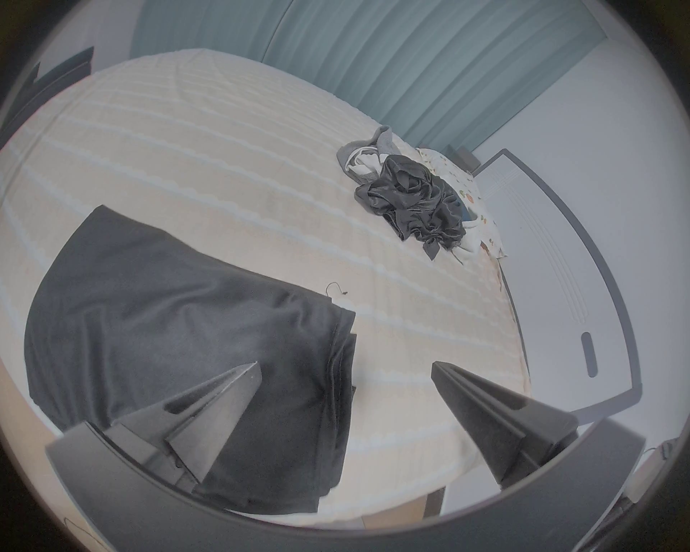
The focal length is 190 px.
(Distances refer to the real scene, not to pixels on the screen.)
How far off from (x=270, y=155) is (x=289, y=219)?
0.15 meters

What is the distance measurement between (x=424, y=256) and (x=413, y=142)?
1.40 metres

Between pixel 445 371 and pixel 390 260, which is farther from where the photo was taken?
pixel 390 260

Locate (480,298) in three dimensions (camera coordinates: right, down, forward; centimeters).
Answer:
(40.7, 6.4, 47.7)

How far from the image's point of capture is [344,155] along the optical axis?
0.37 metres

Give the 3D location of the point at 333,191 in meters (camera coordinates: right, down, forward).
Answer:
(-0.018, -0.152, 0.318)

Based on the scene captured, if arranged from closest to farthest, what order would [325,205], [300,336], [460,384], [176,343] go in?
1. [460,384]
2. [176,343]
3. [300,336]
4. [325,205]

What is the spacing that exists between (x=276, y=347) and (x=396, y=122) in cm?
161.2

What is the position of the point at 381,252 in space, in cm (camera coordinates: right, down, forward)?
(6.4, -4.1, 31.1)

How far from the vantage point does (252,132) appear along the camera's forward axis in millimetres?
282

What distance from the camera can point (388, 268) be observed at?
0.30 m

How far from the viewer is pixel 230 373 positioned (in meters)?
0.08

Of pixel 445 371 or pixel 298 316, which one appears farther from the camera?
pixel 298 316

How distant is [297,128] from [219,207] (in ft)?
1.07

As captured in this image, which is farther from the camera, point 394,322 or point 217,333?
point 394,322

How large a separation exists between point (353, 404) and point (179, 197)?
12.20 inches

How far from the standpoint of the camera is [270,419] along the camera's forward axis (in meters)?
0.12

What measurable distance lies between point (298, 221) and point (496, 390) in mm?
257

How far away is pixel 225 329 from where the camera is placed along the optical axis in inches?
5.41

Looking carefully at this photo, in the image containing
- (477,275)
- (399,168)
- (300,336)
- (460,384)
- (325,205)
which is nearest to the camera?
(460,384)

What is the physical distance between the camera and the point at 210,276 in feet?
0.49

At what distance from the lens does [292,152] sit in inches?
12.31

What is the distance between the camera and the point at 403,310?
0.28 metres
